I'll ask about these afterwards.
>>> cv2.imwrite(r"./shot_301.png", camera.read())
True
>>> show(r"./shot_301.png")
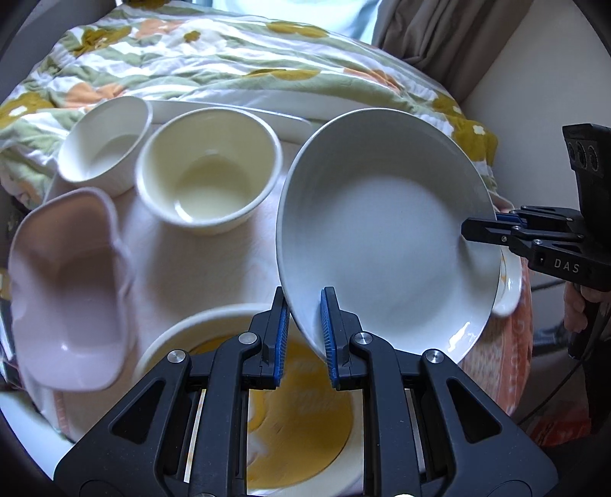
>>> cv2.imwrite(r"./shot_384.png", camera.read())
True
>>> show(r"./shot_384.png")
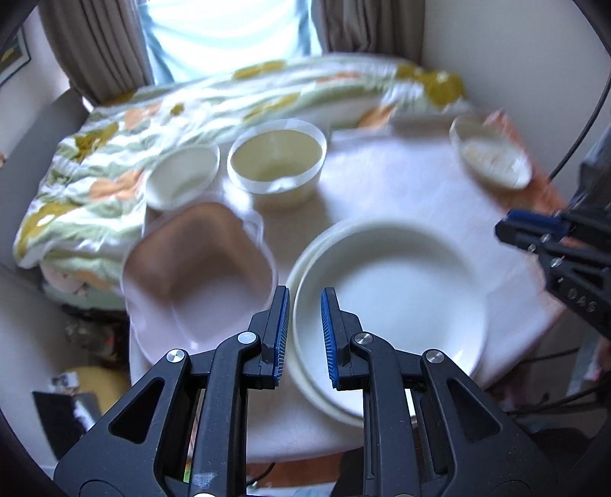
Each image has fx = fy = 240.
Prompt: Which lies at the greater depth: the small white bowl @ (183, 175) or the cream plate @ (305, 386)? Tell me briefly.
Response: The small white bowl, I'd say.

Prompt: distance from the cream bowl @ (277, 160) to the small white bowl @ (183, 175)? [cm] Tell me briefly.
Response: Approximately 13.7 cm.

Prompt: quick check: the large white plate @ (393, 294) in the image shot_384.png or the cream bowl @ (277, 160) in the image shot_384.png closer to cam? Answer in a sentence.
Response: The large white plate is closer to the camera.

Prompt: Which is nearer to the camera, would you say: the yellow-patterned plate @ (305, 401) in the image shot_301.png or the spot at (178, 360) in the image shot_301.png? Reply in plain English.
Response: The spot at (178, 360) in the image shot_301.png, by the look of it.

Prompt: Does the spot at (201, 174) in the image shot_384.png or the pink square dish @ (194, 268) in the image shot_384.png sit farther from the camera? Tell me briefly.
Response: Farther: the spot at (201, 174) in the image shot_384.png

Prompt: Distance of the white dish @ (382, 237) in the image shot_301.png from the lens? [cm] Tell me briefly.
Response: Around 14.1 cm.

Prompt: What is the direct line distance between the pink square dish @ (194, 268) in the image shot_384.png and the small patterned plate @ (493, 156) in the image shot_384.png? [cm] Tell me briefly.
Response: approx 51.2 cm

